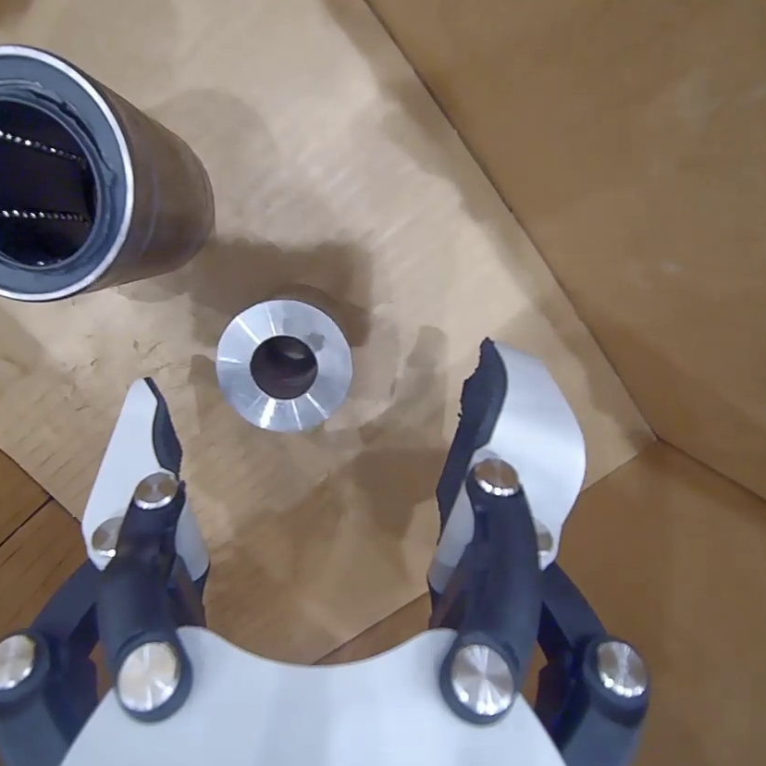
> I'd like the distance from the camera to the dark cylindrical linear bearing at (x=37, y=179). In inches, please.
Around 4.4 in.
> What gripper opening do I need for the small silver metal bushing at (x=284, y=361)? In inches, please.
Close to 1.4 in.
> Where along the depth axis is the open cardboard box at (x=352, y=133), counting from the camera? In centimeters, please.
14.8 cm, roughly.
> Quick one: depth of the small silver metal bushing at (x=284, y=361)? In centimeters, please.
I'd say 13.0 cm.
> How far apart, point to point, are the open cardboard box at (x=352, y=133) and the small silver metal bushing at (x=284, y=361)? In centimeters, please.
roughly 8.3 cm
